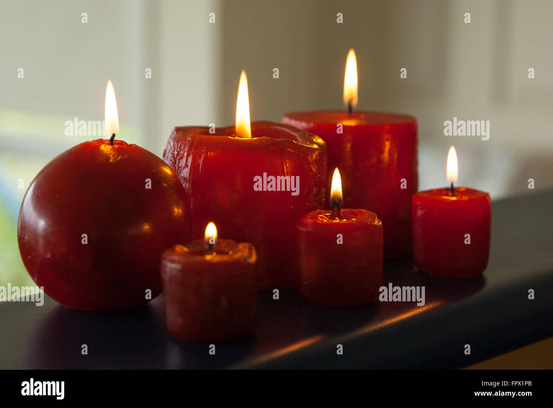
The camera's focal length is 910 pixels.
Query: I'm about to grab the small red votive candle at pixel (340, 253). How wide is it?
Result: 4.7 cm.
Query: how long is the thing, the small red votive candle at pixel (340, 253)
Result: 7.6 cm.
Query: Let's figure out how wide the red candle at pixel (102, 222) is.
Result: 9.1 cm.
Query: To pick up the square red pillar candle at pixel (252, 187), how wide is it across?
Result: 8.4 cm.
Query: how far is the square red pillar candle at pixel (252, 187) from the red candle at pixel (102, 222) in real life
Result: 9.2 cm.
